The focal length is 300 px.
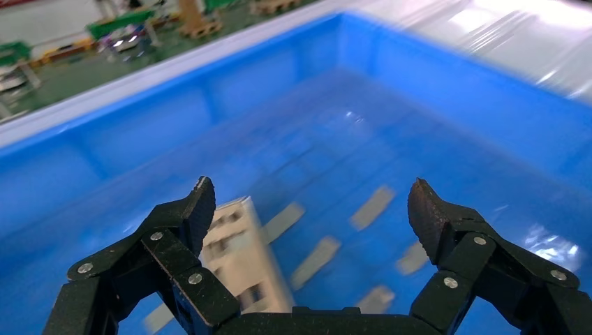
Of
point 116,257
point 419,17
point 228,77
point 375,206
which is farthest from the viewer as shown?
point 419,17

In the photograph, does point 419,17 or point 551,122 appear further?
point 419,17

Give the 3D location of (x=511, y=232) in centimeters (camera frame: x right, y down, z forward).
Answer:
(17.0, 4.8, 23.9)

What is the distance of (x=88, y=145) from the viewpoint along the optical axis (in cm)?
27.4

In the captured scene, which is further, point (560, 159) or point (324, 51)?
point (324, 51)

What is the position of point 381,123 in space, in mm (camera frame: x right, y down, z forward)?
(93, -52, 334)

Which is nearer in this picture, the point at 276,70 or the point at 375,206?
the point at 375,206

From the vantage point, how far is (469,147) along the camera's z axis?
30.4cm

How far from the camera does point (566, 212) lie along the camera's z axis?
24.8 centimetres

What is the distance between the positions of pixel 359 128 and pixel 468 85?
123 millimetres

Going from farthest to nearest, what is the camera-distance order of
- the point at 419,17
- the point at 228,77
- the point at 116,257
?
the point at 419,17 > the point at 228,77 > the point at 116,257

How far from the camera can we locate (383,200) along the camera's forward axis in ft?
0.87

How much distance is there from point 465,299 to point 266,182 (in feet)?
0.72

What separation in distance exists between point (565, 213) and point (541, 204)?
0.02 meters

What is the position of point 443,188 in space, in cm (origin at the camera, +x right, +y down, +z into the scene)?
(13.1, 1.6, 27.1)

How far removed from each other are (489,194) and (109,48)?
3108mm

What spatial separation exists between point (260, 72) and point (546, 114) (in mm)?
292

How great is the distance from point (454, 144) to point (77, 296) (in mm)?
322

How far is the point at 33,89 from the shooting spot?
7.450 ft

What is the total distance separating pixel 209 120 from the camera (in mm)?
341

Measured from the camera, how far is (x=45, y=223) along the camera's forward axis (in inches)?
10.51

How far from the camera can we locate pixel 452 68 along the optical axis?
1.076ft

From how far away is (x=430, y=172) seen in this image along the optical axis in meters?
0.28
